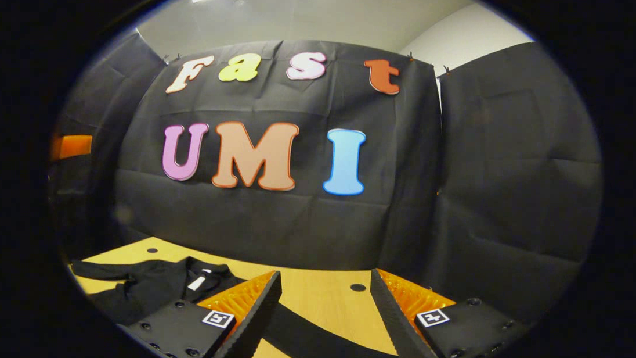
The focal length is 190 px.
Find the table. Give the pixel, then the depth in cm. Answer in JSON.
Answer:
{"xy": [326, 292], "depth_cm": 52.4}

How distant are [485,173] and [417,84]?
0.649 m

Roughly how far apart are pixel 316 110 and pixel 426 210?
2.414 ft

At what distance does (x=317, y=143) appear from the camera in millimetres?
803

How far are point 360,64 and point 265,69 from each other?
505mm

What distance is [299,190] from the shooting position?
2.558 feet

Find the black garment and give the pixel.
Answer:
(158, 286)

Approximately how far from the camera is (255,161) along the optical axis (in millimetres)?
781

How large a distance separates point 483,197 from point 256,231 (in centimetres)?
99.7

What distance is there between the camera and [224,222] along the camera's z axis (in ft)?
2.445

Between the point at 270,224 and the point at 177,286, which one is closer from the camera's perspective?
the point at 177,286

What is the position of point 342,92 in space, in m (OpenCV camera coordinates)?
(0.114, -0.478, 0.832)

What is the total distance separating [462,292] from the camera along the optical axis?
0.518m

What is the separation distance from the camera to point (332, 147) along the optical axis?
0.804 meters

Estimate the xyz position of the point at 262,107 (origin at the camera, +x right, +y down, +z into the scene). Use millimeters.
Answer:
(-257, -385, 810)

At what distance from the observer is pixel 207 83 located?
79.7 cm

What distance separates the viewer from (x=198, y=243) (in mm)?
720

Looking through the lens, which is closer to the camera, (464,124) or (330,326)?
(330,326)

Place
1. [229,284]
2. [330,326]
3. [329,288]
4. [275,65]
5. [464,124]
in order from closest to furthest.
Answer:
[330,326]
[229,284]
[329,288]
[464,124]
[275,65]
